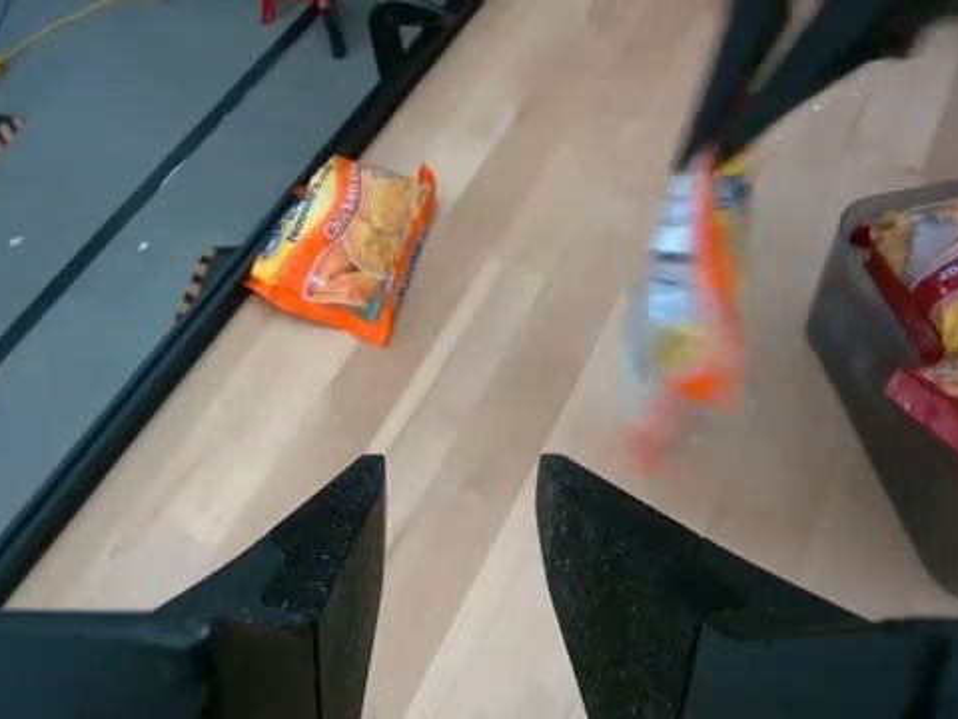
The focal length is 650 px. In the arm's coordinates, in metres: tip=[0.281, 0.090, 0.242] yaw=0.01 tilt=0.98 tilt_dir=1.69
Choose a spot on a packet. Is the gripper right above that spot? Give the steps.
Packet: pixel (334, 268)
Where the gripper would land: (500, 702)
Error right in the image ≈ -0.087 m
Error up in the image ≈ 0.257 m
Image right, in the arm's axes = (cos(yaw), sin(yaw)) = (cos(0.01), sin(0.01)) = (1.000, 0.010)
Image up, in the arm's axes = (-sin(yaw), cos(yaw)) = (-0.010, 1.000)
Move = error right × image right + error up × image up = -0.087 × (1.000, 0.010) + 0.257 × (-0.010, 1.000) = (-0.090, 0.256) m
Goal = tip + move = (0.281, 0.090) + (-0.090, 0.256) = (0.191, 0.346) m
Distance to move = √((-0.090)² + 0.256²) = 0.271 m
Lined up (within 0.02 m)? 0.271 ≥ 0.02, so no
